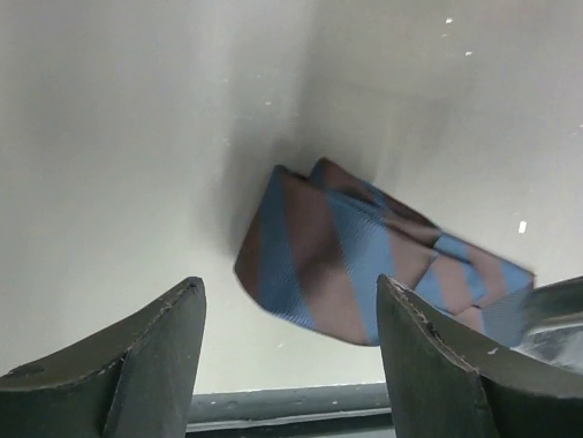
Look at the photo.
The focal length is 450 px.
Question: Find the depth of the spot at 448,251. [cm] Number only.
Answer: 28.1

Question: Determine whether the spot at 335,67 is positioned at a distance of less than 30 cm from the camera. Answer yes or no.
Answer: yes

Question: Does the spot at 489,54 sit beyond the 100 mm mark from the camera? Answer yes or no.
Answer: yes

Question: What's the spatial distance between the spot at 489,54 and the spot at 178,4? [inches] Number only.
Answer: 6.5

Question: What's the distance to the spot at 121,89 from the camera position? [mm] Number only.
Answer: 195

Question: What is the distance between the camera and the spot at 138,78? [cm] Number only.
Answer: 19.5

